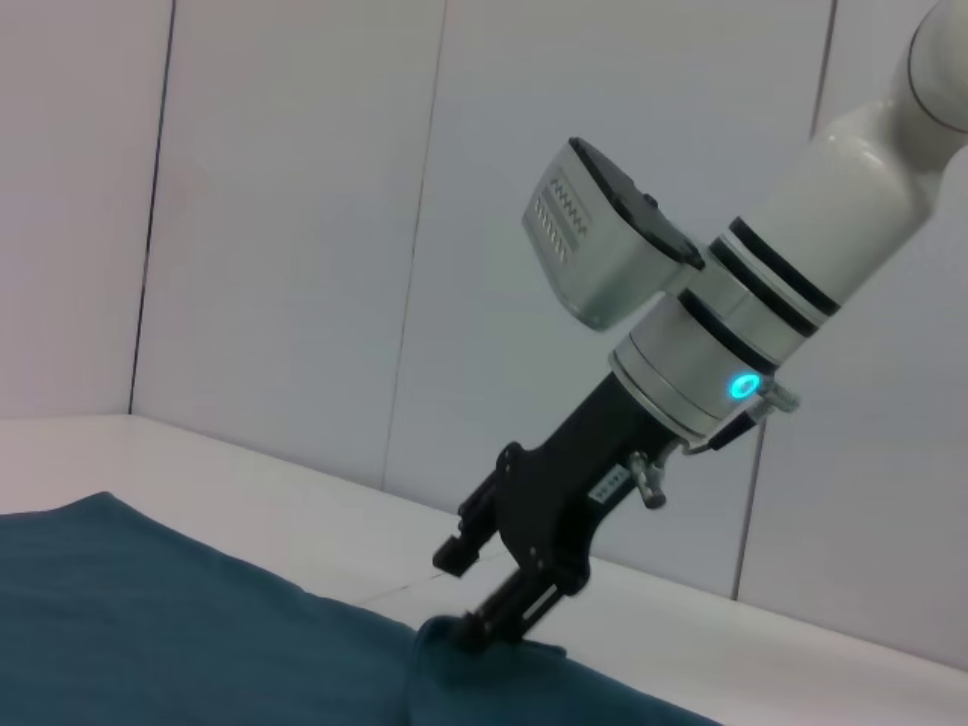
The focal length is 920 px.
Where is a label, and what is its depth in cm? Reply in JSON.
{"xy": [616, 477], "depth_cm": 48.3}
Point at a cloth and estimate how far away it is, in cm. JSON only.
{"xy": [132, 623], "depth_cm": 55.9}
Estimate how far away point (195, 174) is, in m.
1.12
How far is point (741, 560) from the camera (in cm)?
80.2
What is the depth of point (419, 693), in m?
0.51
